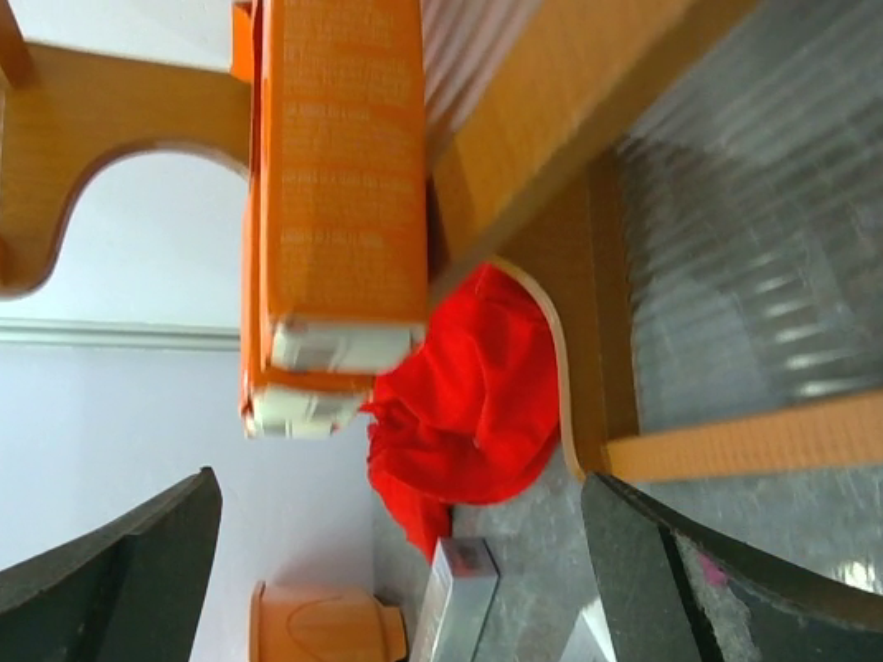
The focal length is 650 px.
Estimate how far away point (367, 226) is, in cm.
12.6
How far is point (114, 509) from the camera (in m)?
0.89
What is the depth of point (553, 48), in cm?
8.8
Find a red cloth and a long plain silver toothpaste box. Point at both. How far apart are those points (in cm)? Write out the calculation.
Red cloth: pixel (466, 428), depth ≈ 47.0 cm
Long plain silver toothpaste box: pixel (462, 585), depth ≈ 47.6 cm
Gap in the image plane ≈ 11.6 cm
Depth gap = 47.6 - 47.0 = 0.6 cm
Total distance = √(gap in the image plane² + depth gap²) = √(11.6² + 0.6²) = 11.6 cm
